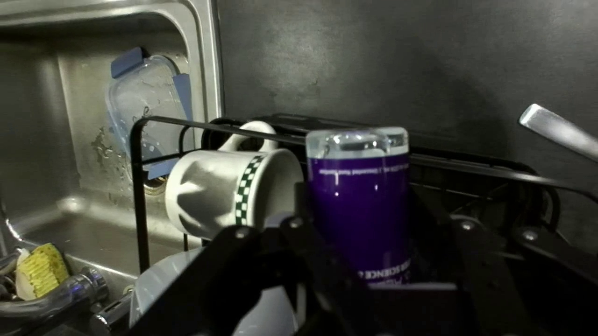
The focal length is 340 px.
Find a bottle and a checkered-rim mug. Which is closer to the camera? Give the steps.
Bottle: at (358, 157), depth ≈ 14.1 cm
Checkered-rim mug: at (229, 185), depth ≈ 24.6 cm
Comparison: 14.1 < 24.6
Closer to the camera: bottle
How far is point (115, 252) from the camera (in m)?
0.603
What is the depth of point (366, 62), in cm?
30.3
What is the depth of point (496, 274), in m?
0.091
